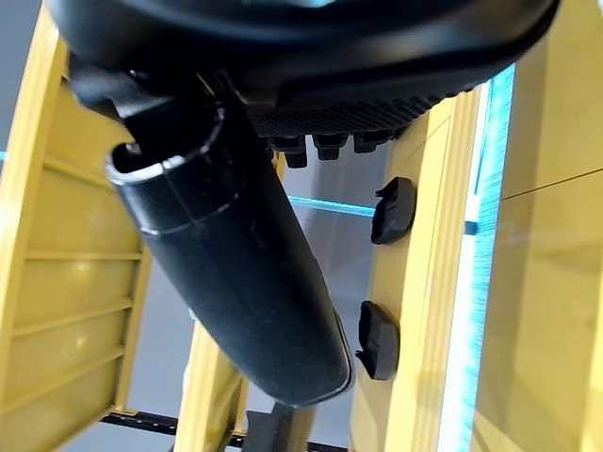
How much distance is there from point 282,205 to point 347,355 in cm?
6.2

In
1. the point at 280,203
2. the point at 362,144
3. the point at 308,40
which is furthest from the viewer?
the point at 362,144

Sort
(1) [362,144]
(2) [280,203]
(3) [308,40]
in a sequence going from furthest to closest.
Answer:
(1) [362,144]
(2) [280,203]
(3) [308,40]

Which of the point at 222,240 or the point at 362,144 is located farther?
the point at 362,144

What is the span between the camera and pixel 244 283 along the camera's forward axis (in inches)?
2.55

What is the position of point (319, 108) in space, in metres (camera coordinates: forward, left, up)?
(0.063, -0.004, 0.028)

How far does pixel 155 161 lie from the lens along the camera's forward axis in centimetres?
5.4

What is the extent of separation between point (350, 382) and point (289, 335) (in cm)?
4.7

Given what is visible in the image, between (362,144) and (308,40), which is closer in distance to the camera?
(308,40)

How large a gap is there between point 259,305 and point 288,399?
0.146 ft

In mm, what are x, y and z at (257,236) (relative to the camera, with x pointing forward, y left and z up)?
(62, 9, 0)

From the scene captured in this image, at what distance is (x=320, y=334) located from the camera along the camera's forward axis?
83 millimetres

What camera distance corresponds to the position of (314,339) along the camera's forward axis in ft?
0.27

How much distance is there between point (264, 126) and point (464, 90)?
48mm

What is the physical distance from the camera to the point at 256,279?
65mm

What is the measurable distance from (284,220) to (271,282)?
1.5cm

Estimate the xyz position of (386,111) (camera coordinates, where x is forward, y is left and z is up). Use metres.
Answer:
(0.067, -0.021, 0.029)

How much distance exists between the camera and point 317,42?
0.153ft

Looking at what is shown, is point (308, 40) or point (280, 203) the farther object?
point (280, 203)

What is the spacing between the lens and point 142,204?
5.4 centimetres

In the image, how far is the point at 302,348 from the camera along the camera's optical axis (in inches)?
3.20

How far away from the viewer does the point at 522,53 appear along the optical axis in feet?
0.19

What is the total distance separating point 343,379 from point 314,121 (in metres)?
0.08
